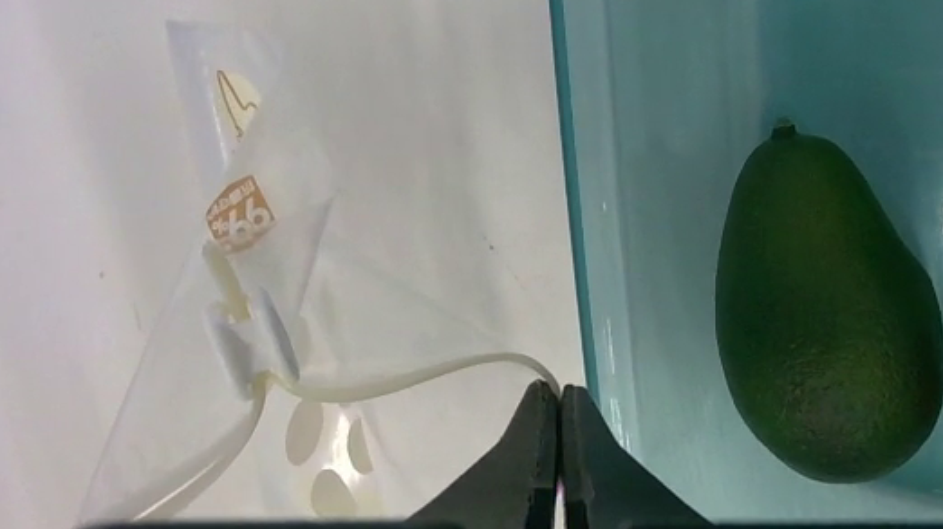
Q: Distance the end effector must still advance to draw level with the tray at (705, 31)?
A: Looks like 13.2 cm.
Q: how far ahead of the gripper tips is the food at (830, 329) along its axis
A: 2.9 cm from the fingertips.
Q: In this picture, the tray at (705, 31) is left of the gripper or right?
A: Easy: right.
